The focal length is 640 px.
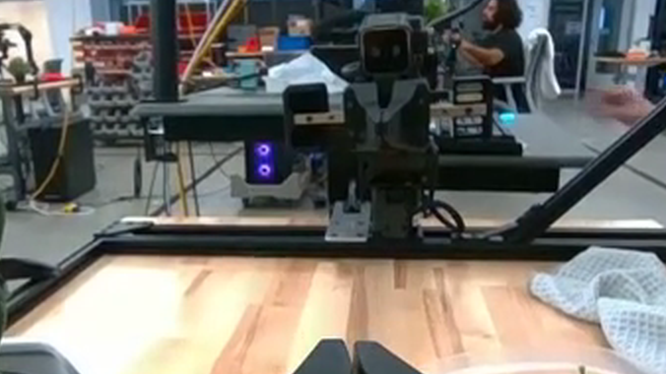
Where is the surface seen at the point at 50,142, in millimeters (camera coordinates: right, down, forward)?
(-2259, -353, 5002)

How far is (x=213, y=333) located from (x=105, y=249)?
0.380m

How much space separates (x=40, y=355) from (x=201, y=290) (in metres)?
0.647

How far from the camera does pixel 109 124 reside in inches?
210.81

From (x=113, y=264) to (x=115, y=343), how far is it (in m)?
0.300

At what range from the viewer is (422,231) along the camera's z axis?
106.2 cm

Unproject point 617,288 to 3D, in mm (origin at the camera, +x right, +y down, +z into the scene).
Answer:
(356, 129, 815)

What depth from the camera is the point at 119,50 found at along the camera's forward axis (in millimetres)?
5241

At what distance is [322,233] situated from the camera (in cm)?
107.2

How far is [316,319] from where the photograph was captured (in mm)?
745

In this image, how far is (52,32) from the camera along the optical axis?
535.7 centimetres

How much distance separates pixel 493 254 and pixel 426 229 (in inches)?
4.94

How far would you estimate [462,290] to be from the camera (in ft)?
2.718

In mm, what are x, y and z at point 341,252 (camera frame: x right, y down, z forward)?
(12, 106, 1011)

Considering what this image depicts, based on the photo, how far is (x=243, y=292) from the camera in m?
0.835

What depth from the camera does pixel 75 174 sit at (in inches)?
196.44
